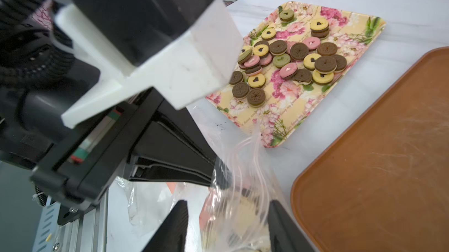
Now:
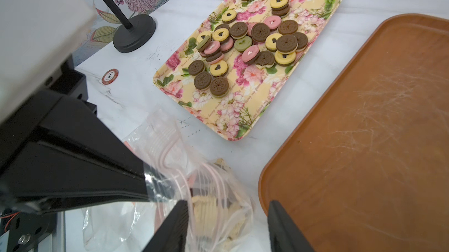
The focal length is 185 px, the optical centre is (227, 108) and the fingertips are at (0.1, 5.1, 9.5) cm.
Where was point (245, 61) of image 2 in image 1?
[282, 76]
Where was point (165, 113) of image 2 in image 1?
[205, 116]
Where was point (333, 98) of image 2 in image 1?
[371, 120]
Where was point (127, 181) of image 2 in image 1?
[203, 164]
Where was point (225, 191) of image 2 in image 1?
[268, 193]
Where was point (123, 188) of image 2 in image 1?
[200, 169]
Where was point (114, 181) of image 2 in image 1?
[196, 162]
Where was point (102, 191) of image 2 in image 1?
[188, 168]
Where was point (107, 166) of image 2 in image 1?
[194, 149]
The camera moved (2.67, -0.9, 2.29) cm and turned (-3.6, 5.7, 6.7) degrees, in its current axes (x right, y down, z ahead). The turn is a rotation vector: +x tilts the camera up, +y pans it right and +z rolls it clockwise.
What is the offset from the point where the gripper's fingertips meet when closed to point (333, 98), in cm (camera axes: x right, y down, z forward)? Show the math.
Same point in image 1: (371, 120)
Lens distortion: small
Without the rotation = (371, 120) rotated by (3.6, -5.7, -6.7) degrees = (343, 93)
Shift in x = 343 - 333 = 10 px
Pixels from centre = 343 - 227 = 116 px
Depth = (focal length * move right - pixels from centre * move ahead) / shift = (185 * 2.67 - 116 * 2.29) / 10 = (493.95 - 265.64) / 10 = 228.31 / 10 = 22.8 cm
Right of the camera = (x - centre x) * depth / focal length = (333 - 227) * 22.8 / 185 = 13.1 cm
Down from the camera = (y - centre y) * depth / focal length = (98 - 108) * 22.8 / 185 = -1.2 cm
From the fingertips = (right, down, depth) - fingertips = (13.1, -1.2, 22.8) - (0.1, 5.1, 9.5) = (13.0, -6.3, 13.3) cm
If I closed now, would that point be between the fingertips? no
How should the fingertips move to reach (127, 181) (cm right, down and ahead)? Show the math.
Same point in image 1: (203, 164)
Lens distortion: small
Without the rotation = (203, 164) rotated by (3.6, -5.7, -6.7) degrees = (191, 156)
Shift in x = 191 - 127 = 64 px
Pixels from centre = 191 - 227 = -36 px
Depth = (focal length * move right - pixels from centre * move ahead) / shift = (185 * 2.67 - (-36) * 2.29) / 64 = (493.95 - (-82.44)) / 64 = 576.39 / 64 = 9.0 cm
Right of the camera ≈ -4.9 cm
Down from the camera ≈ 3.3 cm
From the fingertips = (right, down, depth) - fingertips = (-4.9, 3.3, 9.0) - (0.1, 5.1, 9.5) = (-5.0, -1.8, -0.5) cm
If I closed now, would that point be between the fingertips? maybe
